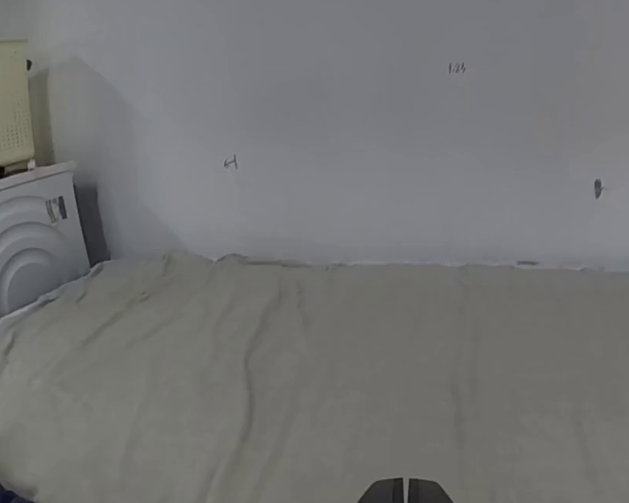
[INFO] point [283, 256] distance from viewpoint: 128 cm
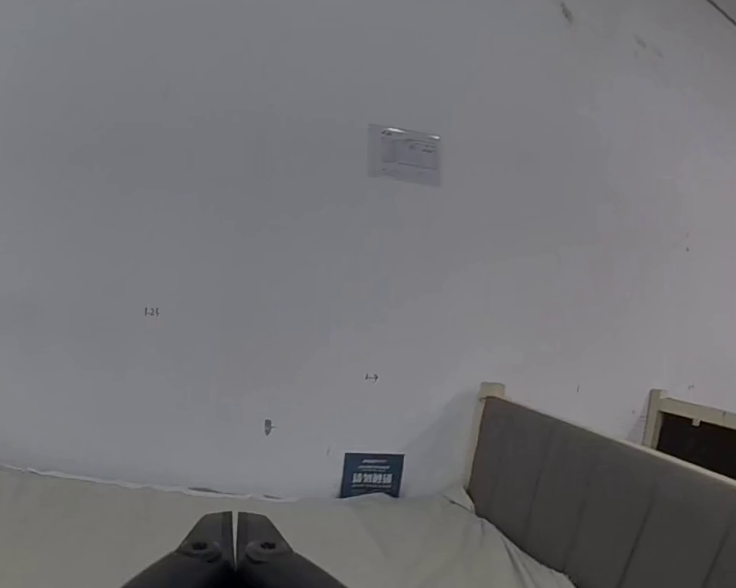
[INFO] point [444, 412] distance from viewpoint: 126 cm
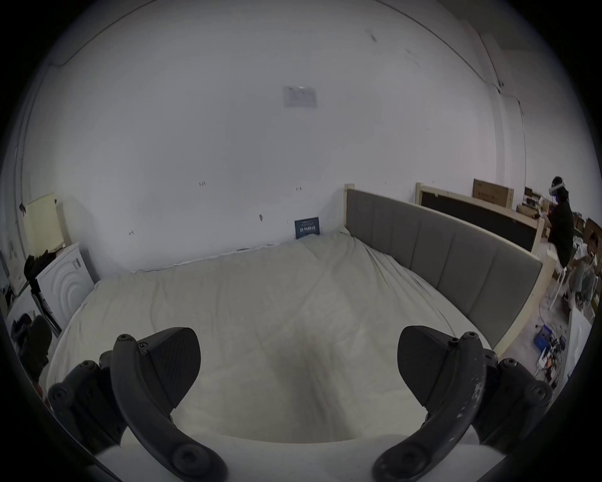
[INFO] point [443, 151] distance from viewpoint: 137 cm
